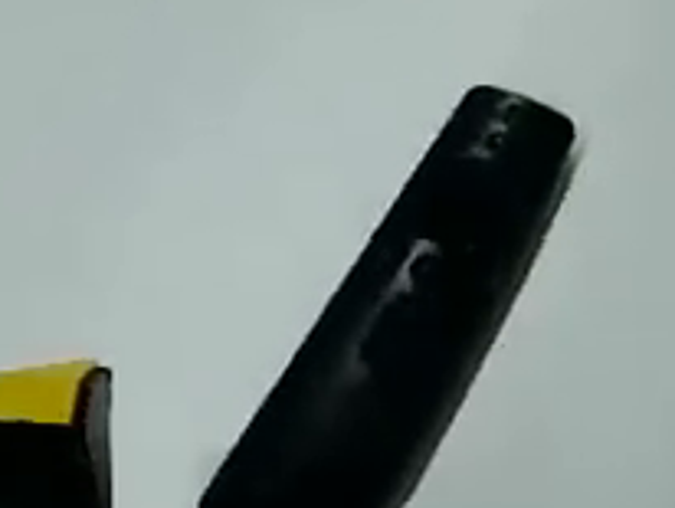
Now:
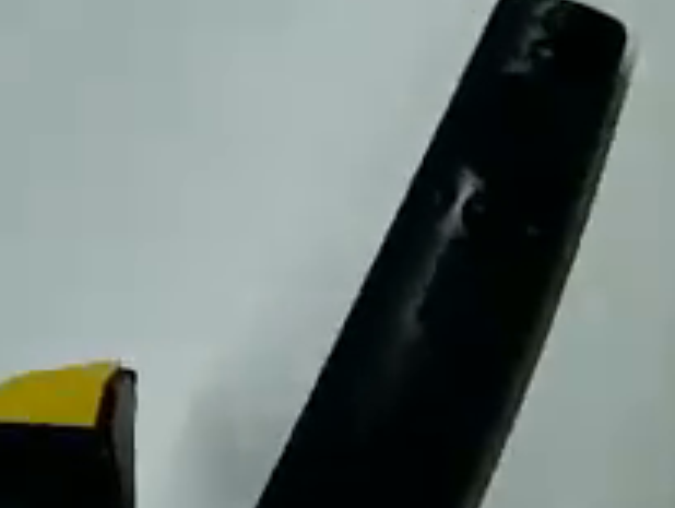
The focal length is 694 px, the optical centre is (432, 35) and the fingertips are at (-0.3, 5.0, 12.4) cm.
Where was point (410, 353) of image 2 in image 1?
[350, 383]
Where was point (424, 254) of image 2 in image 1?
[371, 303]
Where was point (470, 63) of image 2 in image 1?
[433, 146]
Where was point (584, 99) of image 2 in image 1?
[530, 186]
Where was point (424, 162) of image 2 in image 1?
[381, 226]
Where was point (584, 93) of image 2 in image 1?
[531, 180]
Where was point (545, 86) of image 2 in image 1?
[497, 172]
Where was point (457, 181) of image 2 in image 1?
[408, 245]
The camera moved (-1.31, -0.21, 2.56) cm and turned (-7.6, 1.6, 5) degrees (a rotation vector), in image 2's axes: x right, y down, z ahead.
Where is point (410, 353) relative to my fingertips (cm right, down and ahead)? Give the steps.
Same point in image 1: (350, 383)
Lens distortion: too large to triangulate
Depth by eye ≈ 13.4 cm
Right of the camera ≈ -0.5 cm
Down from the camera ≈ 6.6 cm
From the fingertips = (right, down, depth) - fingertips = (-0.5, 6.6, 13.4) - (-0.3, 5.0, 12.4) = (-0.2, 1.6, 1.0) cm
If I closed now, would that point be between the fingertips? maybe
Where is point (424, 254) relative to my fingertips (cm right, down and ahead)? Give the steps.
Same point in image 1: (371, 303)
Lens distortion: large, but it mostly cancels out here
Without the rotation = (371, 303) rotated by (7.6, -1.6, -5) degrees = (373, 207)
Shift in x = 373 - 424 = -51 px
Pixels from centre = 373 - 432 = -59 px
Depth = (focal length × move right - pixels from centre × move ahead) / shift = (694 × (-1.31) - (-59) × 2.56) / (-51) = (-909.14 - (-151.04)) / (-51) = -758.1 / (-51) = 14.9 cm
Right of the camera = (x - centre x) × depth / focal length = (424 - 432) × 14.9 / 694 = -0.2 cm
Down from the camera = (y - centre y) × depth / focal length = (254 - 35) × 14.9 / 694 = 4.7 cm
From the fingertips = (right, down, depth) - fingertips = (-0.2, 4.7, 14.9) - (-0.3, 5.0, 12.4) = (0.1, -0.3, 2.5) cm
If I closed now, would that point be between the fingertips? no
